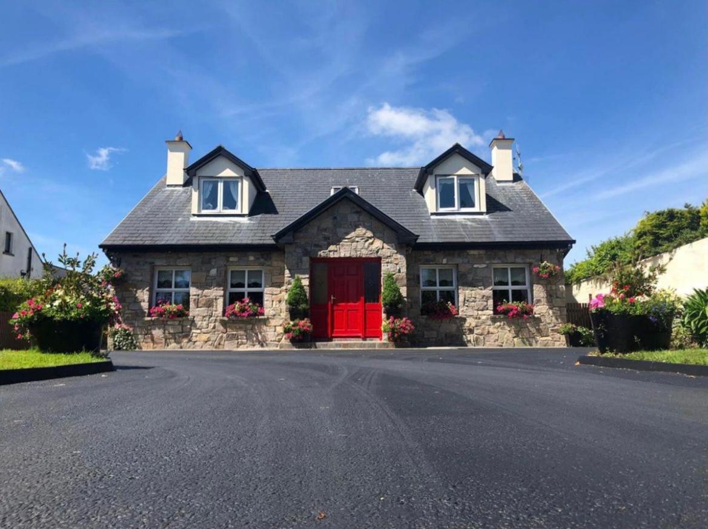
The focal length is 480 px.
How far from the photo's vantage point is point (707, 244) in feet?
44.9

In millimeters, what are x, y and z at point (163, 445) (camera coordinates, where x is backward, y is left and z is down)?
(-3250, 1293, 1227)

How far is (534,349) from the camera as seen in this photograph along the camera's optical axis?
44.3 feet

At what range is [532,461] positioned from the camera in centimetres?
293

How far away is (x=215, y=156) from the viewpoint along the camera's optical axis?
1644cm

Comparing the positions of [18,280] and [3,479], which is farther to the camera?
[18,280]

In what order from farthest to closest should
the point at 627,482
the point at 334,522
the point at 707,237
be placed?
the point at 707,237 > the point at 627,482 > the point at 334,522

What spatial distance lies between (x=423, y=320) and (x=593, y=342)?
5.23m

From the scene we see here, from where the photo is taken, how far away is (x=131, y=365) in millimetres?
9203

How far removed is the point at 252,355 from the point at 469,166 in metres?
9.75

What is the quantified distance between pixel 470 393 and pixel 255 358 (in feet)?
21.5

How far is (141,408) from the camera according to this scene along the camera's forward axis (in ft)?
14.9

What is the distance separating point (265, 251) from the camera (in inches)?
610

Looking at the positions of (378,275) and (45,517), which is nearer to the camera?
(45,517)

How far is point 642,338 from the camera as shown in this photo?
8836mm

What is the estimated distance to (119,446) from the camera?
3242 millimetres

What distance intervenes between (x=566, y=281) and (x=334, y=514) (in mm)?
27587

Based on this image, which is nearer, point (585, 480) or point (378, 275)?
point (585, 480)

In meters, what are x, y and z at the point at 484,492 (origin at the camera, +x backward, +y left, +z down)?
(-2.41, -0.66, 1.14)

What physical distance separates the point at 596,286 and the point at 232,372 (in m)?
16.5

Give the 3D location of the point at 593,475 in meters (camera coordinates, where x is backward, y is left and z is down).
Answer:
(-2.66, -1.33, 1.17)

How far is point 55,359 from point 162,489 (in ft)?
21.6

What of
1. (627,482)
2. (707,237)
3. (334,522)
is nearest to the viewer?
(334,522)
